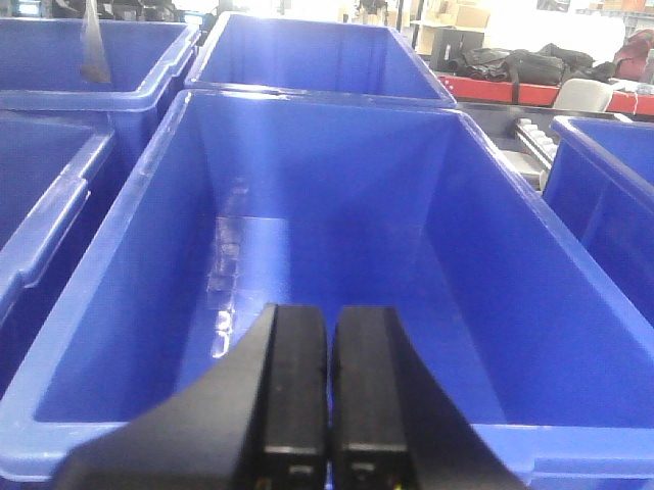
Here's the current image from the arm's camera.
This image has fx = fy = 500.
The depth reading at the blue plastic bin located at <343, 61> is 104.5 centimetres.
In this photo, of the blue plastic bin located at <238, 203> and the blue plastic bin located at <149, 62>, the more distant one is the blue plastic bin located at <149, 62>.
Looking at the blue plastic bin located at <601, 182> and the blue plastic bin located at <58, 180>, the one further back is the blue plastic bin located at <601, 182>.
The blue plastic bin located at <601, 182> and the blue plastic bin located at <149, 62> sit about 65.8 centimetres from each other.
